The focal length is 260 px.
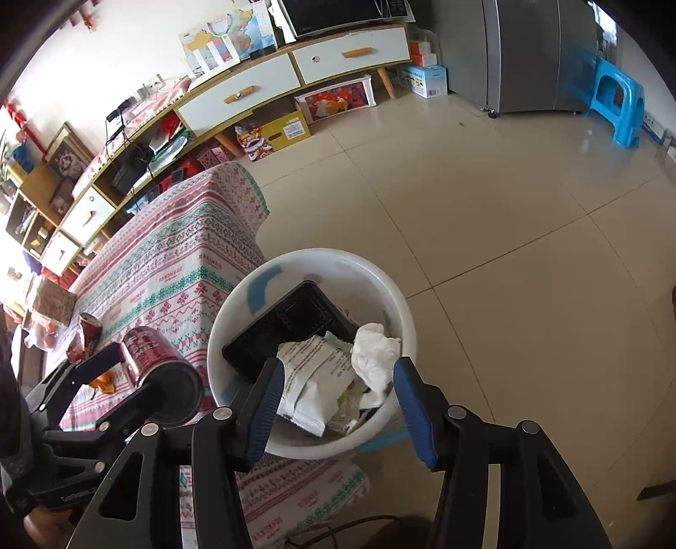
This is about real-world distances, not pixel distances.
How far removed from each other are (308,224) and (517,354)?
599 mm

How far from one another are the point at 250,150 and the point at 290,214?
0.431 meters

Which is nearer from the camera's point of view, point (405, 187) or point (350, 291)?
point (350, 291)

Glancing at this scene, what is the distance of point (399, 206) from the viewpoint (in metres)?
0.635

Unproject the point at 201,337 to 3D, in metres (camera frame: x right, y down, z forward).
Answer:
(-0.137, 0.040, 0.229)

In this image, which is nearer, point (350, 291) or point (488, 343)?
point (350, 291)

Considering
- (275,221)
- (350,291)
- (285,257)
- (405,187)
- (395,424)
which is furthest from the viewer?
(275,221)

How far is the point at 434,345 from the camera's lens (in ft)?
1.544

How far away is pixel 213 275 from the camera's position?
0.286 meters

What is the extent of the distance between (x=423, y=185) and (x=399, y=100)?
0.641 metres

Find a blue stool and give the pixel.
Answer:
[617,105]

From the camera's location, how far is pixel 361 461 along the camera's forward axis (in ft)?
1.349

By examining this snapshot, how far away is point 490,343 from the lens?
44.2cm

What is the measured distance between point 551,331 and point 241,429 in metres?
0.584

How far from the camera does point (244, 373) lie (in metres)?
0.232

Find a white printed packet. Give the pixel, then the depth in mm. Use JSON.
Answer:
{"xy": [315, 371], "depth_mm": 196}

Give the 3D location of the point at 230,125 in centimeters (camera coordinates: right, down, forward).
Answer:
(-45.3, -71.4, 84.0)

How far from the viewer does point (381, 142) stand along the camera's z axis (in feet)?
2.553

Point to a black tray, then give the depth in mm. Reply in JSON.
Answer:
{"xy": [292, 325], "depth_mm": 234}

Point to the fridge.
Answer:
(536, 55)

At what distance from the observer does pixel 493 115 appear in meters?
0.719
